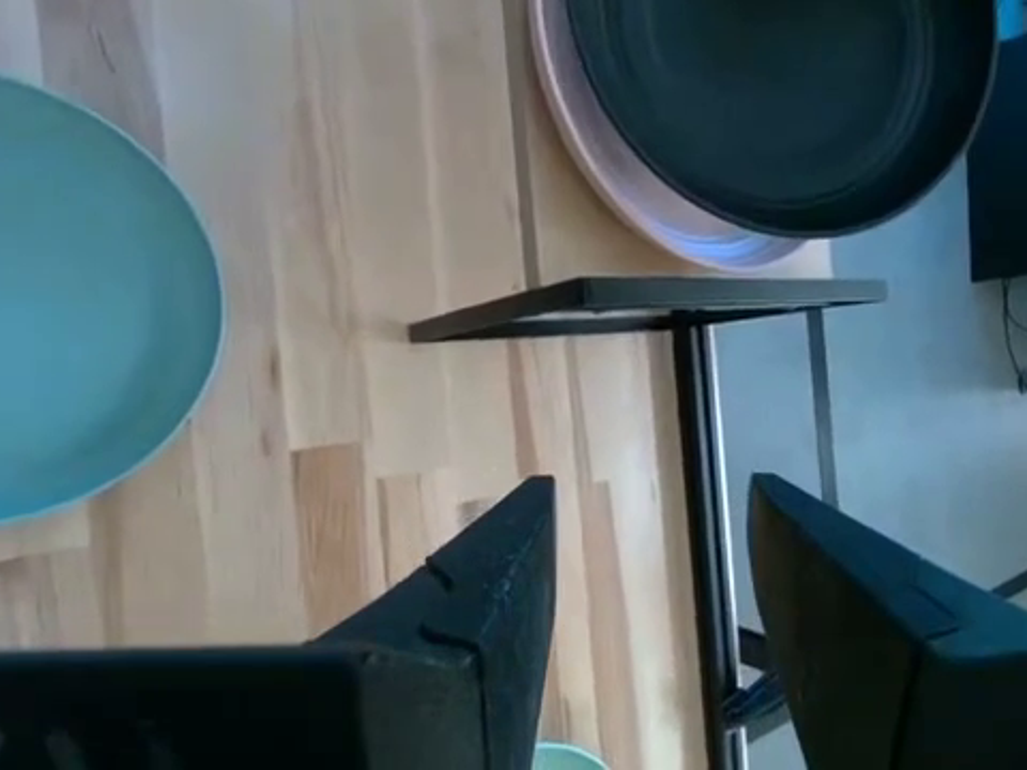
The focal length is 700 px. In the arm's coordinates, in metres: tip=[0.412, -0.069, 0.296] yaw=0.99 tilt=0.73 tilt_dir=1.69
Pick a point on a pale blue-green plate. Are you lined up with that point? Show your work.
Pale blue-green plate: pixel (60, 309)
Spot straight below the gripper: (283, 460)
Offset right in the image: about -0.097 m
Offset up in the image: about 0.068 m
Image right, in the arm's axes = (cos(yaw), sin(yaw)) = (cos(0.99), sin(0.99)) = (0.549, 0.836)
Image up, in the arm's axes = (-sin(yaw), cos(yaw)) = (-0.836, 0.549)
Move = offset right * image right + offset up * image up = -0.097 * (0.549, 0.836) + 0.068 * (-0.836, 0.549) = (-0.110, -0.044) m
Goal = tip + move = (0.412, -0.069) + (-0.110, -0.044) = (0.302, -0.113) m
Length of the move = sqrt((-0.110)^2 + (-0.044)^2) = 0.118 m
Lined up (within 0.02 m)? 0.118 >= 0.02, so no
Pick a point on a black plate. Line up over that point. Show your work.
Black plate: pixel (792, 105)
Spot straight below the gripper: (283, 460)
Offset right in the image: about 0.171 m
Offset up in the image: about 0.160 m
Image right, in the arm's axes = (cos(yaw), sin(yaw)) = (cos(0.99), sin(0.99)) = (0.549, 0.836)
Image up, in the arm's axes = (-sin(yaw), cos(yaw)) = (-0.836, 0.549)
Move = offset right * image right + offset up * image up = 0.171 * (0.549, 0.836) + 0.160 * (-0.836, 0.549) = (-0.040, 0.231) m
Goal = tip + move = (0.412, -0.069) + (-0.040, 0.231) = (0.372, 0.162) m
Length of the move = sqrt((-0.040)^2 + 0.231^2) = 0.234 m
Lined up already (within 0.02 m)? 0.234 >= 0.02, so no
